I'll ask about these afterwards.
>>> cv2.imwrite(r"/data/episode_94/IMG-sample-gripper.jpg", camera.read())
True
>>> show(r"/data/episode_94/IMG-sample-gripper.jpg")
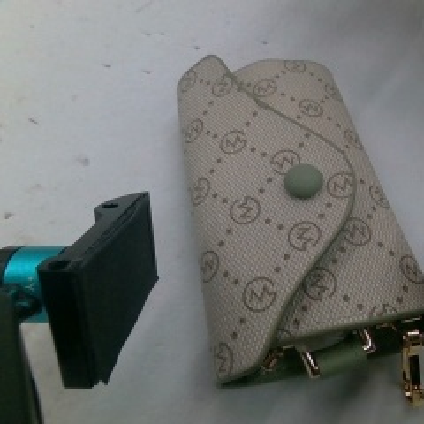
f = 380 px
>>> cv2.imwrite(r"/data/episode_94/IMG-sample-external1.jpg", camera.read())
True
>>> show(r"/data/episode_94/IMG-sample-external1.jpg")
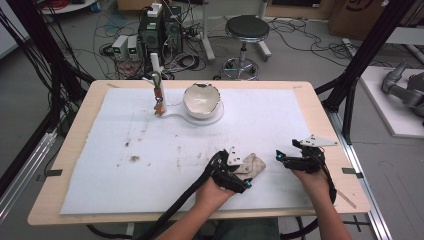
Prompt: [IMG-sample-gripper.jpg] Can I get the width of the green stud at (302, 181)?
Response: 1.0 cm

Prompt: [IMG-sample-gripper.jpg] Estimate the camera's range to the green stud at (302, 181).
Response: 10.4 cm

